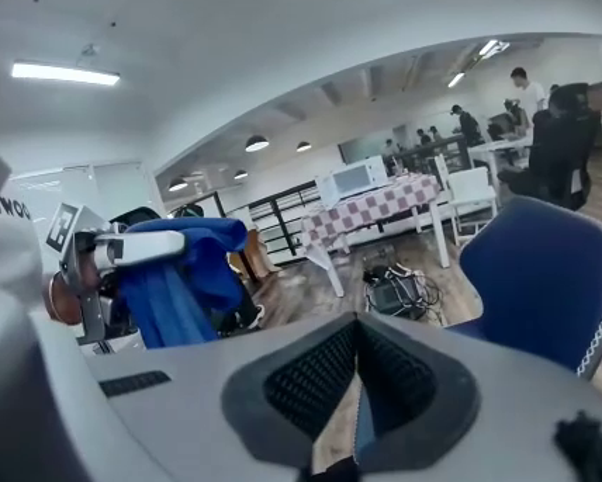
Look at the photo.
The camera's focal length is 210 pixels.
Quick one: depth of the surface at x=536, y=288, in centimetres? about 23.5 centimetres
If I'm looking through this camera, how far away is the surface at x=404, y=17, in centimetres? about 143.5 centimetres
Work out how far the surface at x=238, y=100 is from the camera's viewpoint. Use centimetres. about 251.9 centimetres
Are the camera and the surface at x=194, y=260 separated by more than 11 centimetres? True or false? true
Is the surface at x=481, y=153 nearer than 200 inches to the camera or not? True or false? true
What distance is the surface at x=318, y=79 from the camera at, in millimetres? about 2076 millimetres
